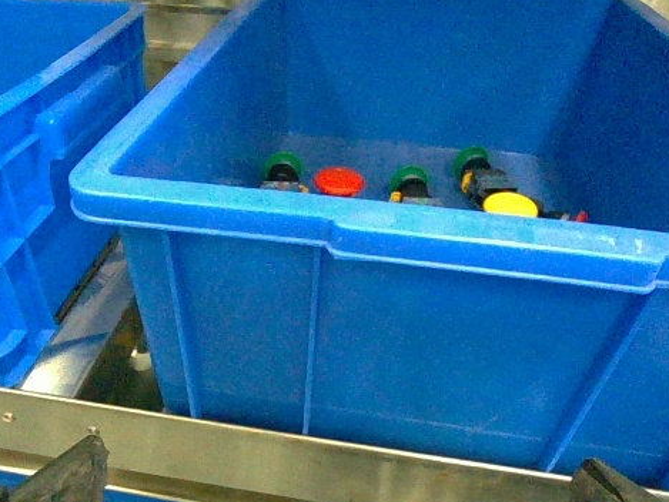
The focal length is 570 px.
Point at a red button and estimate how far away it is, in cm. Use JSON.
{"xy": [338, 180], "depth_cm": 54.3}
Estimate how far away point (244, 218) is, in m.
0.228
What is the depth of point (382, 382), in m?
0.291
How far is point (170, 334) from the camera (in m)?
0.296
